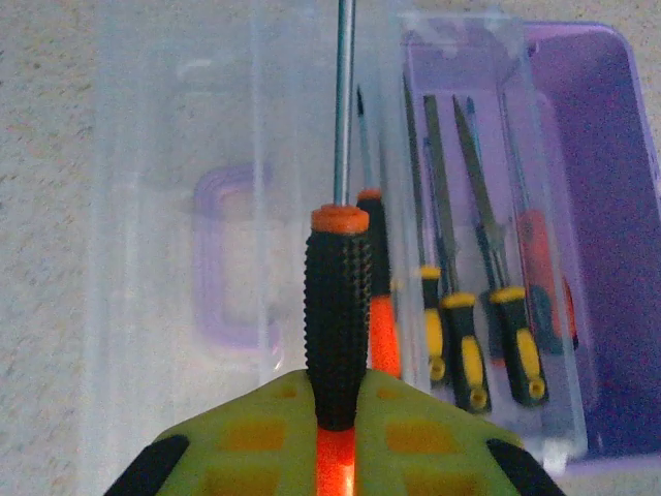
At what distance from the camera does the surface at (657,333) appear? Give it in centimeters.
Its depth is about 24.1 cm.
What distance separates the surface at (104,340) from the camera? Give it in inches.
10.3 in.
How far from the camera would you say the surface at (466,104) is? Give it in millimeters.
I'd say 310 mm.
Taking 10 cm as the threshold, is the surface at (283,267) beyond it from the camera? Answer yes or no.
Yes.
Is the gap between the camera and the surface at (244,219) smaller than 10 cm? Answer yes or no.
No.
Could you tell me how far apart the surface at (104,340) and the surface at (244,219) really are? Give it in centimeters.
My estimate is 12.1 cm.
